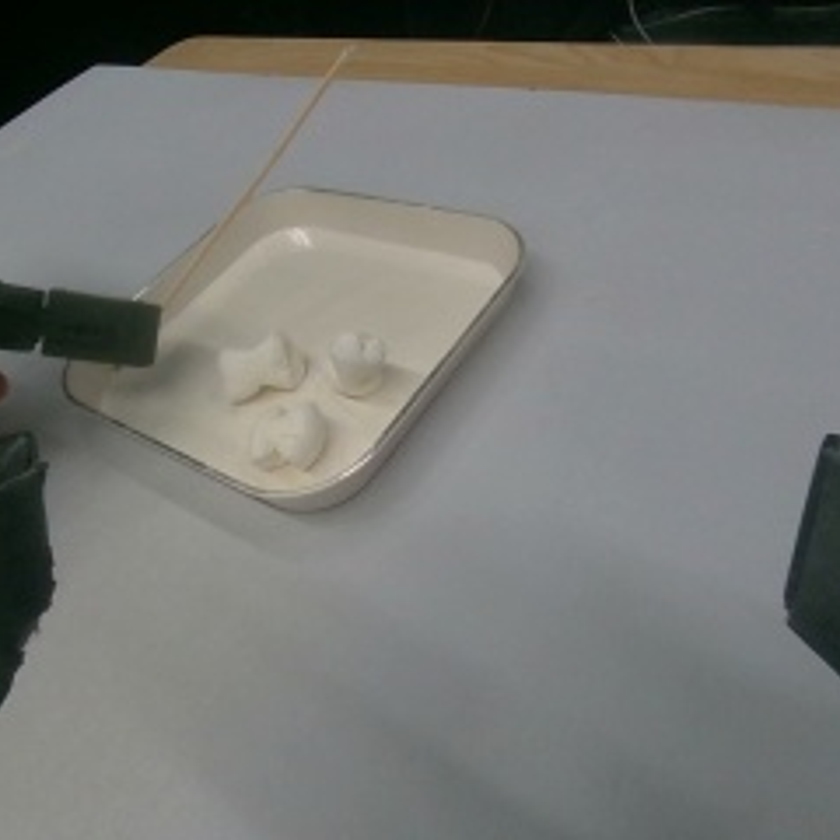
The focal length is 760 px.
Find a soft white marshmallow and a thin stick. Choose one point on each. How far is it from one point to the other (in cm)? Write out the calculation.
Soft white marshmallow: at (292, 432), depth: about 25.6 cm
Thin stick: at (194, 267), depth: about 34.6 cm
Gap in the image plane: about 8.9 cm
Depth gap = 34.6 - 25.6 = 9.0 cm
Total distance = sqrt(gap in the image plane^2 + depth gap^2) = sqrt(8.9^2 + 9.0^2) = 12.7 cm
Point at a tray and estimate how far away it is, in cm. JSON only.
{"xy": [330, 264], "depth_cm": 33.9}
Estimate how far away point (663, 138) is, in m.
0.342
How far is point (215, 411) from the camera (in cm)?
29.2
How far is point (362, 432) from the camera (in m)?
0.264
